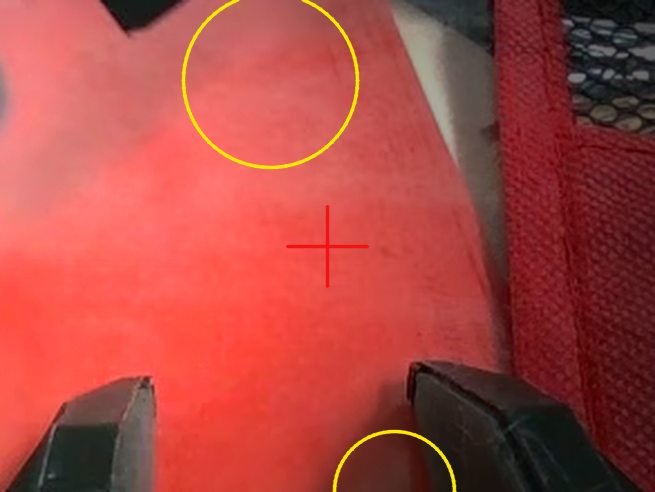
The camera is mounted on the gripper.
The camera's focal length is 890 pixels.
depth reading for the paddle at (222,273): 0.119 metres
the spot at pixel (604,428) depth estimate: 0.105 metres
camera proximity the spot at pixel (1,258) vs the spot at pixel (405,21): The spot at pixel (1,258)
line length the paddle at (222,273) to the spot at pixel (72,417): 0.042 metres
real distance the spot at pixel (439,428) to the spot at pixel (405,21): 0.085 metres
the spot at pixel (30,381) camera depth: 0.098 metres
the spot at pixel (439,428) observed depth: 0.089 metres
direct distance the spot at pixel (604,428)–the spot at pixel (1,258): 0.080 metres
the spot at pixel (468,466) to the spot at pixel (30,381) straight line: 0.050 metres
